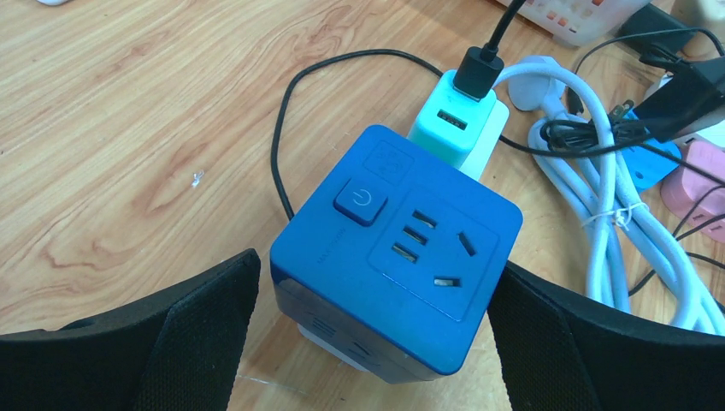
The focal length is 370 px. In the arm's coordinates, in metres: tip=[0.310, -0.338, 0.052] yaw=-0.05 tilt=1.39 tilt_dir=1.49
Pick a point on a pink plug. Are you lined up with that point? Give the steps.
Pink plug: pixel (686, 186)
Going straight down, the gripper lands at: (367, 255)
Error right in the picture ≈ 0.218 m
Error up in the picture ≈ 0.079 m
Picture right, in the arm's axes = (cos(yaw), sin(yaw)) = (cos(-0.05), sin(-0.05)) = (0.999, -0.050)
Picture up, in the arm's axes = (-sin(yaw), cos(yaw)) = (0.050, 0.999)
Move = error right × picture right + error up × picture up = 0.218 × (0.999, -0.050) + 0.079 × (0.050, 0.999) = (0.222, 0.068) m
Target = tip + move = (0.310, -0.338) + (0.222, 0.068) = (0.532, -0.270) m
Distance to move = √(0.222² + 0.068²) = 0.232 m
Lined up (within 0.02 m)? 0.232 ≥ 0.02, so no
